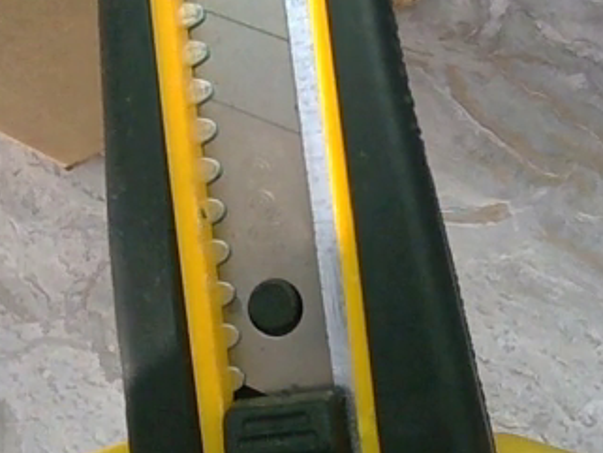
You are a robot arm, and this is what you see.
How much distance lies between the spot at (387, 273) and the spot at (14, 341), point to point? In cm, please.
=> 21.4 centimeters
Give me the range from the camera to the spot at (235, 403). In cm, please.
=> 7.4 centimeters
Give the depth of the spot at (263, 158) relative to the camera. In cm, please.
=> 7.7 centimeters
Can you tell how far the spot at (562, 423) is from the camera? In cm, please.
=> 22.6 centimeters
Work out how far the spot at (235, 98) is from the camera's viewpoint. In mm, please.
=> 77 millimeters
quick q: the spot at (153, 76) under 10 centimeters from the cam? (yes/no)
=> Yes
